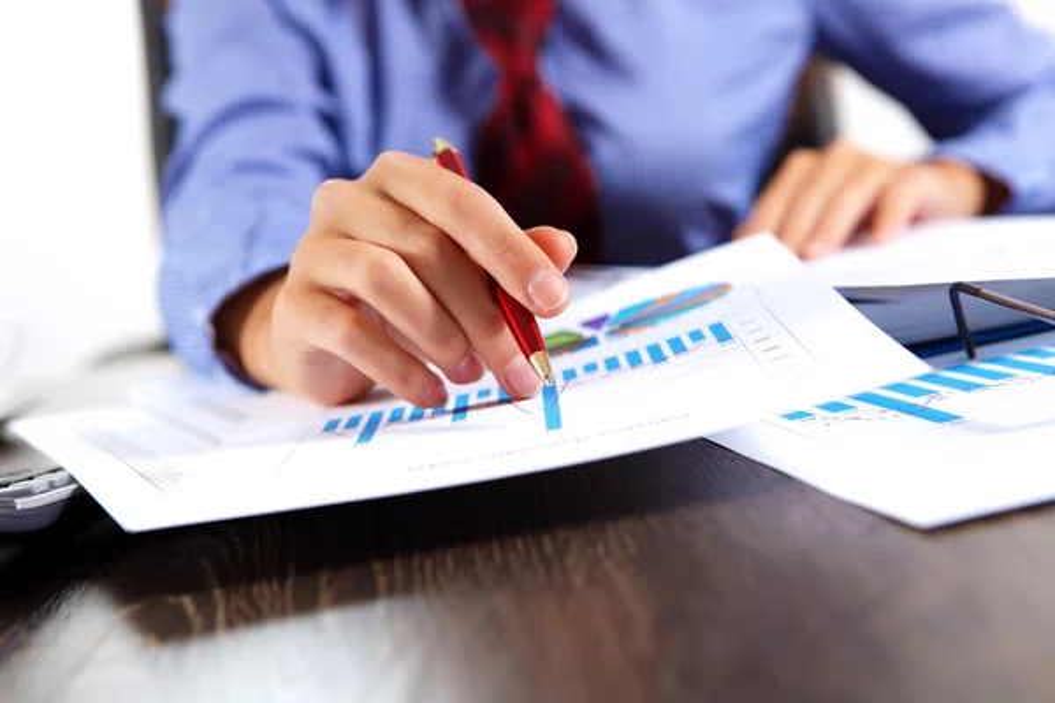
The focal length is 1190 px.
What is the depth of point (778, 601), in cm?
32.0
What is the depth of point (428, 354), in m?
0.468
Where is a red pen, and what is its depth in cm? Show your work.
Location: (502, 297)
Opposite edges: (436, 137), (547, 384)
Size in the image = sqrt((547 - 436)^2 + (384 - 137)^2) = 271 px
Actual size ≈ 10.0 cm
Depth = focal length * actual size / size in the image = 1190 * 10.0 / 271 = 43.9 cm
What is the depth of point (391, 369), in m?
0.462
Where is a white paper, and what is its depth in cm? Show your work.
Location: (486, 434)
Opposite edges: (85, 484), (873, 329)
Size in the image = sqrt((873 - 85)^2 + (484 - 329)^2) = 803 px
Actual size ≈ 28.7 cm
Depth = focal length * actual size / size in the image = 1190 * 28.7 / 803 = 42.5 cm
